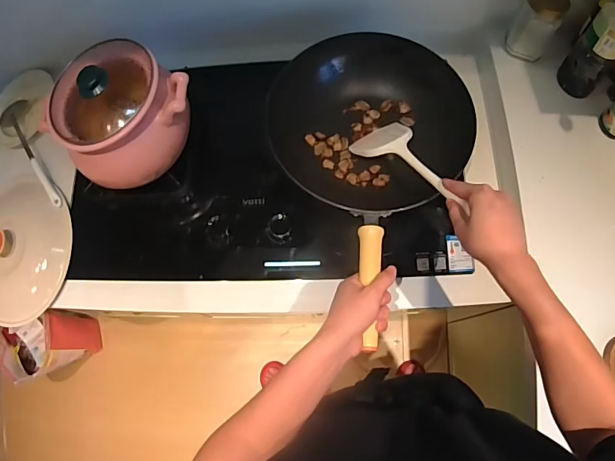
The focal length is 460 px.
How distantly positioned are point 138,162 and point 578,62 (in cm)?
78.0

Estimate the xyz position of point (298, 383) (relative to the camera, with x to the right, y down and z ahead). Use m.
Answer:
(-0.011, 0.171, 0.489)

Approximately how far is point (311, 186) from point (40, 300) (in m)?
0.60

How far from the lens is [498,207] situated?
1.527ft

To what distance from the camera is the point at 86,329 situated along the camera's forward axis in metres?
1.44

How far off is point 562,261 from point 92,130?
30.60 inches

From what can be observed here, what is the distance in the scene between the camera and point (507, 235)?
0.45 meters

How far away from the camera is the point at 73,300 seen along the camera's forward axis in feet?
2.59

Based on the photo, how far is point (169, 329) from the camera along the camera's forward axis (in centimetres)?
154.7

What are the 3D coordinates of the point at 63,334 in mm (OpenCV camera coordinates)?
(-821, 346, 1339)

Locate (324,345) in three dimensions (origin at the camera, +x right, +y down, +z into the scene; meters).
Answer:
(0.019, 0.131, 0.507)

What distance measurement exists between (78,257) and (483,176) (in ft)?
2.57

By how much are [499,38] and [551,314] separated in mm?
580

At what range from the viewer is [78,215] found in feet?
2.65

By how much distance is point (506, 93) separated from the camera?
2.460 ft

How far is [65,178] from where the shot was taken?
2.718 ft

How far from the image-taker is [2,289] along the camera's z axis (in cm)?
77.7

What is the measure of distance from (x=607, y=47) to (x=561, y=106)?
0.569ft
